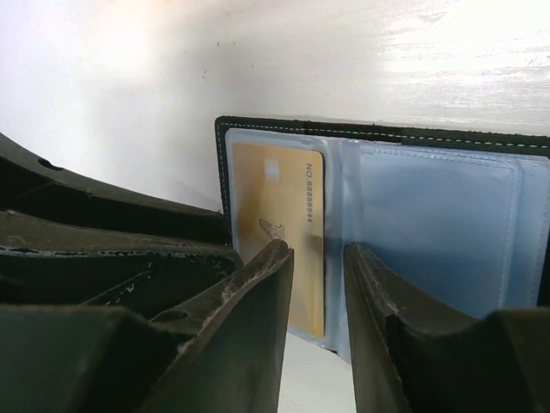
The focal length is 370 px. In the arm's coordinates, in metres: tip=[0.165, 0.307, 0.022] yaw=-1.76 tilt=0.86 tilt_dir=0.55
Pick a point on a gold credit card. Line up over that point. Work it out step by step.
Gold credit card: pixel (278, 180)
Spot straight below the gripper: (331, 244)
Gap right in the picture: about -0.029 m
Gap up in the picture: about 0.023 m
Picture right, in the arm's axes = (cos(yaw), sin(yaw)) = (cos(-1.76), sin(-1.76)) = (-0.188, -0.982)
Picture up, in the arm's axes = (-sin(yaw), cos(yaw)) = (0.982, -0.188)
Move = gap right * picture right + gap up * picture up = -0.029 * (-0.188, -0.982) + 0.023 * (0.982, -0.188) = (0.028, 0.024) m
Goal = tip + move = (0.165, 0.307) + (0.028, 0.024) = (0.193, 0.331) m
Distance to move = sqrt(0.028^2 + 0.024^2) = 0.037 m
Lined up before the move (within 0.02 m)? 0.037 >= 0.02, so no
